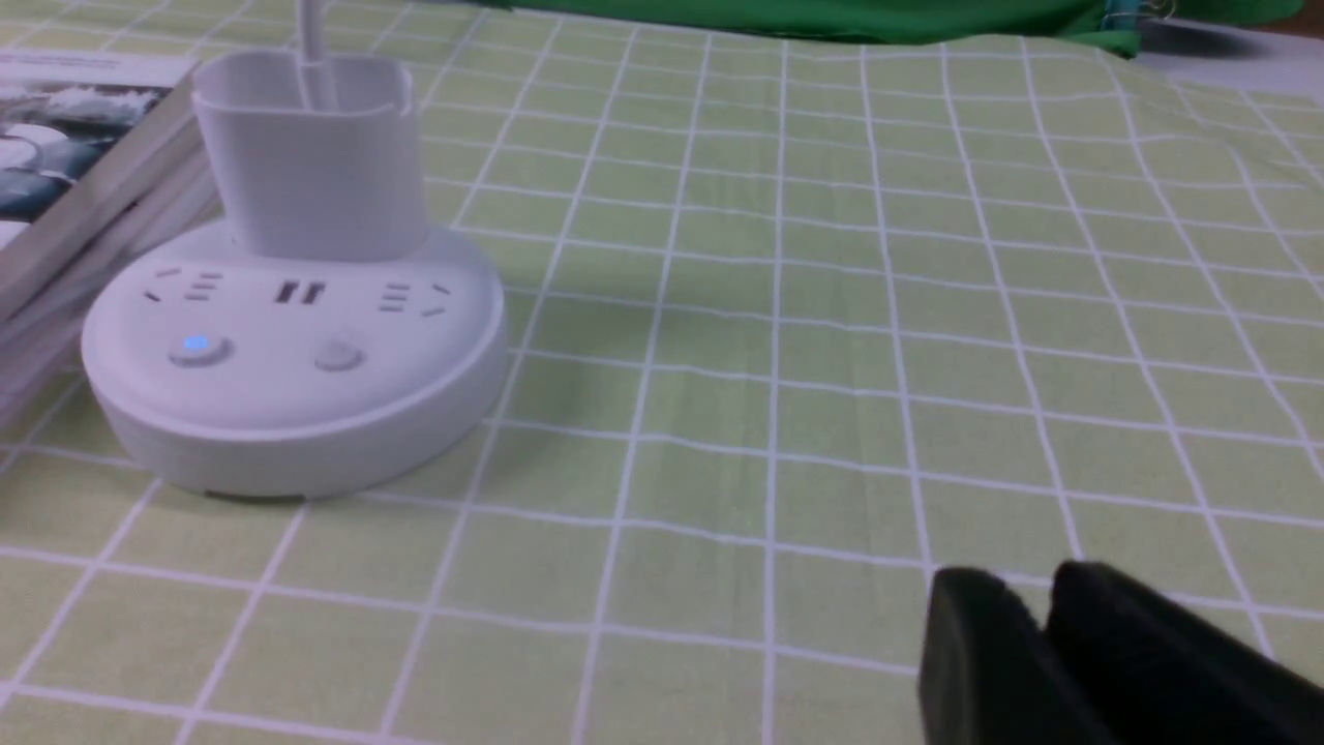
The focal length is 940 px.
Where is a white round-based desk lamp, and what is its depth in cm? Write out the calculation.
Position in the image: (296, 343)
Opposite edges: (190, 95), (364, 488)
Size in the image = sqrt((364 - 190)^2 + (488 - 95)^2) = 430 px
Real size ≈ 13.8 cm
Distance = focal length * real size / size in the image = 940 * 13.8 / 430 = 30.2 cm
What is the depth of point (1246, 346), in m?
0.384
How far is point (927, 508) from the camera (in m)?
0.307
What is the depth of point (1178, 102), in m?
0.553
